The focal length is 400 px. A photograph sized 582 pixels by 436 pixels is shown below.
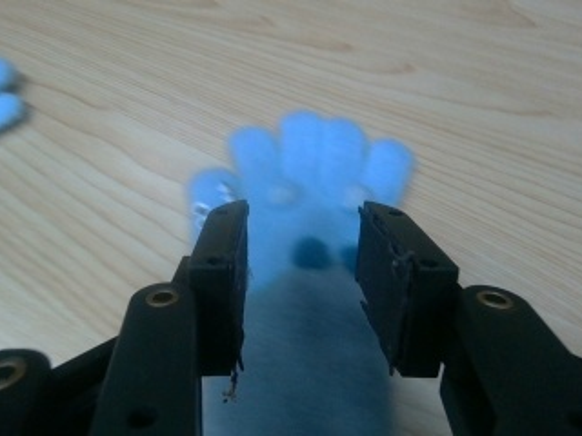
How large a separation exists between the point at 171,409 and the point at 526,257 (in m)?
0.146

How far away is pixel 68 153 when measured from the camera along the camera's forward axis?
17.2 cm

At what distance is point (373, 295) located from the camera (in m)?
0.093

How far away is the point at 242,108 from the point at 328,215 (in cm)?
7.5

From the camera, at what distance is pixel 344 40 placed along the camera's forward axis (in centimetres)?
21.1

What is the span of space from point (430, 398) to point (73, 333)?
12.1cm

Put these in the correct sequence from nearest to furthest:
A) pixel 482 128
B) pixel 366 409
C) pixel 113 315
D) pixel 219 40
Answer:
pixel 366 409
pixel 113 315
pixel 482 128
pixel 219 40

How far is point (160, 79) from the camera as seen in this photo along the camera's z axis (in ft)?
0.643

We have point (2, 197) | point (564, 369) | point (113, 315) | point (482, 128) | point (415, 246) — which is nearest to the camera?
point (564, 369)

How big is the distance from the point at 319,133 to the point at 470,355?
12.5cm

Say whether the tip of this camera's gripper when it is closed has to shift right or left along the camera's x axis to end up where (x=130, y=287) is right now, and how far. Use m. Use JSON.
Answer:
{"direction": "left", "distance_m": 0.061}

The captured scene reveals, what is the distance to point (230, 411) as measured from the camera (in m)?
0.108

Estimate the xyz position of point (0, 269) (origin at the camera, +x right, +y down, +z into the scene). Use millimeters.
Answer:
(-112, 20, 145)

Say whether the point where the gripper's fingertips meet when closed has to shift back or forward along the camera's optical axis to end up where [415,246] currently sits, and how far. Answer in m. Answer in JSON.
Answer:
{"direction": "back", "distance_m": 0.032}

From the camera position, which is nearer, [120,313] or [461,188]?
[120,313]

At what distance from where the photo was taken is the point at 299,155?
0.535 ft

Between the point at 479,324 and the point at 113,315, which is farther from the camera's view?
the point at 113,315

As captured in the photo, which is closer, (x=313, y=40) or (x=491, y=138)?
(x=491, y=138)

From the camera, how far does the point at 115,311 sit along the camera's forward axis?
13.8cm

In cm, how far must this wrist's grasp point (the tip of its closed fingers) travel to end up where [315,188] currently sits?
4.5

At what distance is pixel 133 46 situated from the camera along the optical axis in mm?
209

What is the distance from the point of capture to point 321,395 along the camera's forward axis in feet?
0.365

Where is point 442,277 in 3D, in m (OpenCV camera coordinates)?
(0.027, 0.011, 0.073)

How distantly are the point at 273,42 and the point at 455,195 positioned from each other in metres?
0.122

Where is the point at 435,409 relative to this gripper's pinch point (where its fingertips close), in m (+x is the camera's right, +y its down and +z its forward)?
(0.043, 0.053, 0.012)

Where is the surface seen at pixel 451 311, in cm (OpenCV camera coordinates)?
(2.9, 1.7, 7.4)

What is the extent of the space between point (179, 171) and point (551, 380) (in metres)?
0.147
